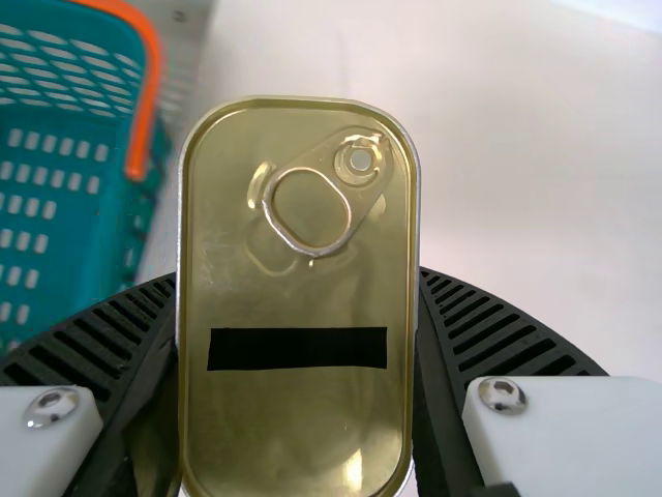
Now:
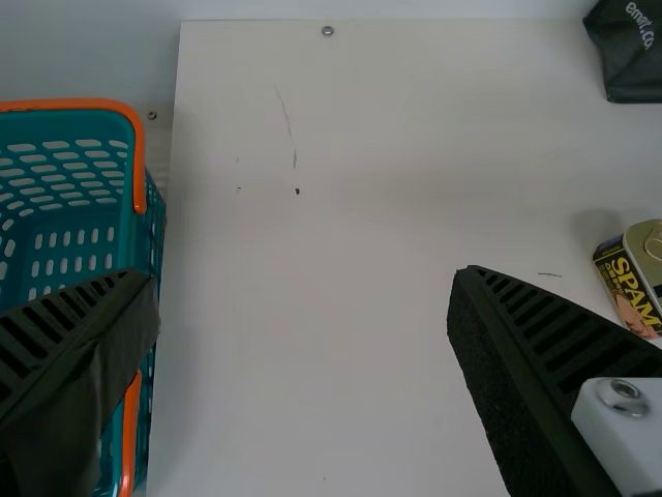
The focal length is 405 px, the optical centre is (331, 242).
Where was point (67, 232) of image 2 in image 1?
[50, 136]
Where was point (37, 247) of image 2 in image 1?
[11, 145]
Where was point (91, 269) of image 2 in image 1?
[72, 189]
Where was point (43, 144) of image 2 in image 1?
[31, 32]
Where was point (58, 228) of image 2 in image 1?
[39, 128]
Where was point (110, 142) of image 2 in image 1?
[115, 55]
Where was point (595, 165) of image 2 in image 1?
out of view
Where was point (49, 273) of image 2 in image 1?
[21, 180]
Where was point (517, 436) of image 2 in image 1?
on the gripper
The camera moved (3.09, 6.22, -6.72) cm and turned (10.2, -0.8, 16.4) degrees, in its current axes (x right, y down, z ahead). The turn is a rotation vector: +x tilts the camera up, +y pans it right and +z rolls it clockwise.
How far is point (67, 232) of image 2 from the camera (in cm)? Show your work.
In image 1: (50, 136)
Lens distortion: small
Corrected for the turn = (50, 136) rotated by (-10.2, 0.8, -16.4) degrees = (54, 290)
Parallax in y = 290 − 232 = 58 px
Pixels from centre = 290 − 242 = 48 px
Depth = (focal length × move down − pixels from centre × move ahead) ÷ parallax = (405 × 6.22 − 48 × (-6.72)) ÷ 58 = (2519.1 − (-322.56)) ÷ 58 = 2841.66 ÷ 58 = 49.0 cm
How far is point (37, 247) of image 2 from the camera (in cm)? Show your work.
In image 1: (11, 145)
Lens distortion: small
Corrected for the turn = (11, 145) rotated by (-10.2, 0.8, -16.4) degrees = (18, 309)
Parallax in y = 309 − 247 = 62 px
Pixels from centre = 309 − 242 = 67 px
Depth = (focal length × move down − pixels from centre × move ahead) ÷ parallax = (405 × 6.22 − 67 × (-6.72)) ÷ 62 = (2519.1 − (-450.24)) ÷ 62 = 2969.34 ÷ 62 = 47.9 cm
